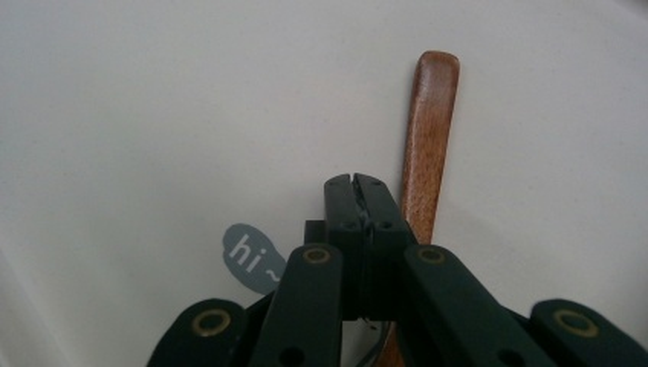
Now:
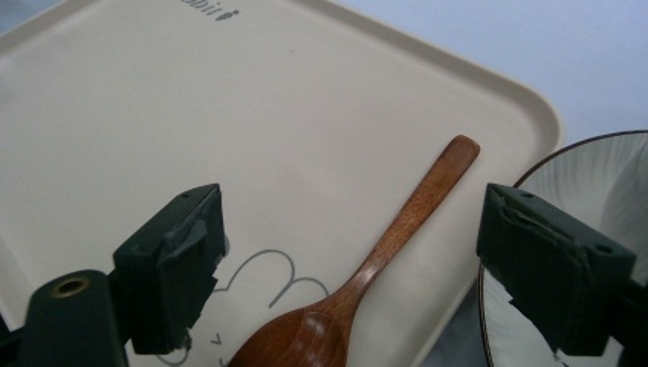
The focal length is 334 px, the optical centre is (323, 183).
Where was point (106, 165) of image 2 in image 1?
[112, 132]
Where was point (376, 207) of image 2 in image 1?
[509, 240]
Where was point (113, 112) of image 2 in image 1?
[116, 46]
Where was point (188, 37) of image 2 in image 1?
out of view
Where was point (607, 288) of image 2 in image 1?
on the gripper
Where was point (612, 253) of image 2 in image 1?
on the gripper
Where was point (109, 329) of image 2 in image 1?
on the gripper
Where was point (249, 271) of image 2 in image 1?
hidden
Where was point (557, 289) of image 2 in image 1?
on the gripper
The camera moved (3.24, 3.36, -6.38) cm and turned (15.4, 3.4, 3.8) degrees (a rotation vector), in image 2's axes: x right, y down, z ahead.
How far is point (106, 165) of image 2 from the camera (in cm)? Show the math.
Match in image 1: (112, 132)
Lens distortion: small
With the camera's turn undone = (112, 132) rotated by (-15.4, -3.4, -3.8) degrees = (83, 237)
Shift in y = 237 - 165 = 72 px
Pixels from centre = 237 - 183 = 54 px
Depth = (focal length * move down - pixels from centre * move ahead) / shift = (334 * 3.36 - 54 * (-6.38)) / 72 = (1122.24 - (-344.52)) / 72 = 1466.76 / 72 = 20.4 cm
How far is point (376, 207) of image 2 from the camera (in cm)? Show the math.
Match in image 1: (509, 240)
Lens distortion: small
With the camera's turn undone = (509, 240) rotated by (-15.4, -3.4, -3.8) degrees = (504, 323)
Shift in x = 504 - 376 = 128 px
Pixels from centre = 504 - 323 = 181 px
Depth = (focal length * move right - pixels from centre * move ahead) / shift = (334 * 3.24 - 181 * (-6.38)) / 128 = (1082.16 - (-1154.78)) / 128 = 2236.94 / 128 = 17.5 cm
